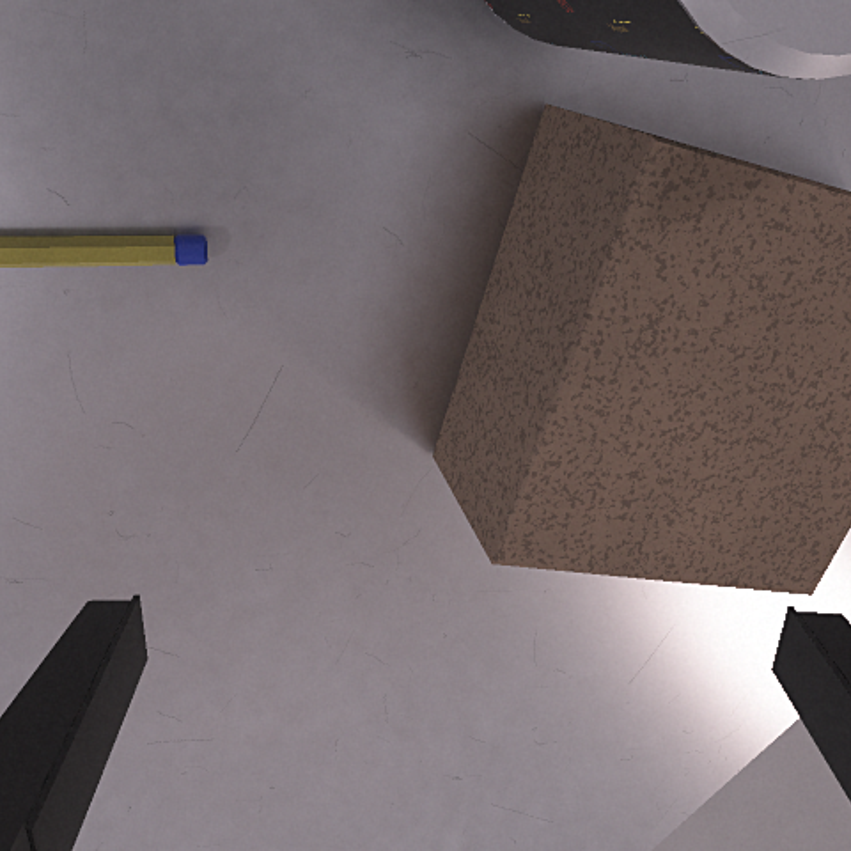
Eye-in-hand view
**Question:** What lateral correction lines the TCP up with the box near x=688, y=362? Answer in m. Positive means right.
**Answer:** 0.067

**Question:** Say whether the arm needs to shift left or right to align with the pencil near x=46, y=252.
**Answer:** left

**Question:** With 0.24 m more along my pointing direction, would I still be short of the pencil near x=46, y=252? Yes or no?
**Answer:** No

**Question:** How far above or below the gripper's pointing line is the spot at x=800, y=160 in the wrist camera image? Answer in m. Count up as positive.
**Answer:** 0.034

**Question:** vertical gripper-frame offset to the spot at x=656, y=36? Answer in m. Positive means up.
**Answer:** 0.070

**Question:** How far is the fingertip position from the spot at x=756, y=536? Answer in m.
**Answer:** 0.174

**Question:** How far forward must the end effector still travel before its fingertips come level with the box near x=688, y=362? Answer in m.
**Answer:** 0.118

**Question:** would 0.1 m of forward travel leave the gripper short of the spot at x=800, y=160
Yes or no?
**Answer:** Yes

